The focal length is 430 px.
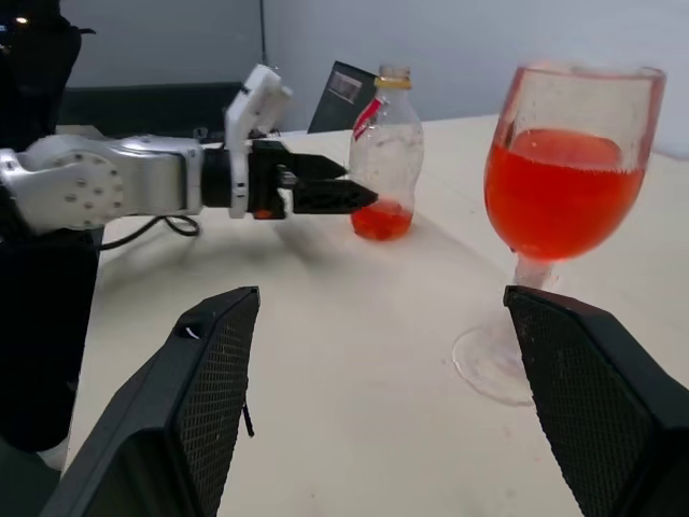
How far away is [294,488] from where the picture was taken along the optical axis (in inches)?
7.91

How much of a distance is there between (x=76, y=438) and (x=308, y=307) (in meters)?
0.162

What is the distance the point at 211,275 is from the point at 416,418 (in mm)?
202

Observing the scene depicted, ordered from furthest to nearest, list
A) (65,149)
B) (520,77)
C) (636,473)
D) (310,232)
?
(310,232) → (65,149) → (520,77) → (636,473)

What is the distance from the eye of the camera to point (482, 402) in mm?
247

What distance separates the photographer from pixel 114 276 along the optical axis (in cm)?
34.6

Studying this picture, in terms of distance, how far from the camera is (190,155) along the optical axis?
0.326m

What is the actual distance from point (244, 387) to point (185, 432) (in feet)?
0.106

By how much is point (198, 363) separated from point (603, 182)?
0.589 feet

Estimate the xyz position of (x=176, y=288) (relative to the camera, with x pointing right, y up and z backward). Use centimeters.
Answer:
(-13.1, -2.1, -33.3)

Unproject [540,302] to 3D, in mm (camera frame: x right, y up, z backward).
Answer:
(42, -9, -89)

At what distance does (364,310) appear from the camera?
12.42 inches

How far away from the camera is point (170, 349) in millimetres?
71

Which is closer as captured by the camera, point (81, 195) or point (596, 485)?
point (596, 485)

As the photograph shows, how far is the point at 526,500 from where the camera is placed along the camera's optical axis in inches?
7.84

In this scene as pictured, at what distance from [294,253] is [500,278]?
180mm

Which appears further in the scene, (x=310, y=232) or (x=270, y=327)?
(x=310, y=232)

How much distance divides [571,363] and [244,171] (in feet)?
0.974

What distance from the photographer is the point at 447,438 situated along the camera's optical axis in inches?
8.90

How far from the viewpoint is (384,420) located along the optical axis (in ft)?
0.770

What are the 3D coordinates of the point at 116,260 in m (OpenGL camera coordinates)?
(-0.197, 0.001, -0.368)

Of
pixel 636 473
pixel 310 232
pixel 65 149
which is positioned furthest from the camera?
pixel 310 232

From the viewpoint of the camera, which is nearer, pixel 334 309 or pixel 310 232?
pixel 334 309
